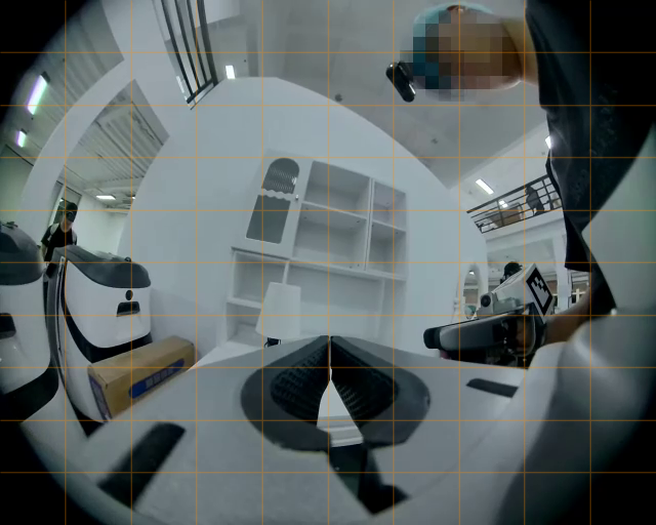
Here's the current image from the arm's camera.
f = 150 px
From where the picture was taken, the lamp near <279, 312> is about 45.8 centimeters away.
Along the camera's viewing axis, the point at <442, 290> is 125.0 centimeters out.
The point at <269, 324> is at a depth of 44.4 centimeters.
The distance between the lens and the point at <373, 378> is 6.0 centimeters.
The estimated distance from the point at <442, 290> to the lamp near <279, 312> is 145.9 centimeters.
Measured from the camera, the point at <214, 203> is 91.9 centimeters away.
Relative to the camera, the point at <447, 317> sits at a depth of 123.0 centimeters.
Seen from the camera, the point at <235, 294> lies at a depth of 75.2 centimeters.
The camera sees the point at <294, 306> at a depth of 48.9 centimeters.
